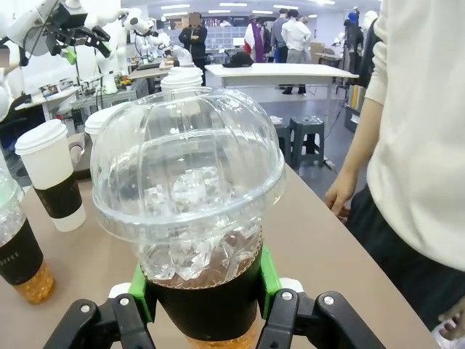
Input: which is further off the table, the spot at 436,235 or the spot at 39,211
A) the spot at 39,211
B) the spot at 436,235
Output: B
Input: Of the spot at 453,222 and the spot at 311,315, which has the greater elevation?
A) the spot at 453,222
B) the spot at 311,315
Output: B
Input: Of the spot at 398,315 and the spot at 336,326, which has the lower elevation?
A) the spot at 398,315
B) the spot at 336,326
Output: A
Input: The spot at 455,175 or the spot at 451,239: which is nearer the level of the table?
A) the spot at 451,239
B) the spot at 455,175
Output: A
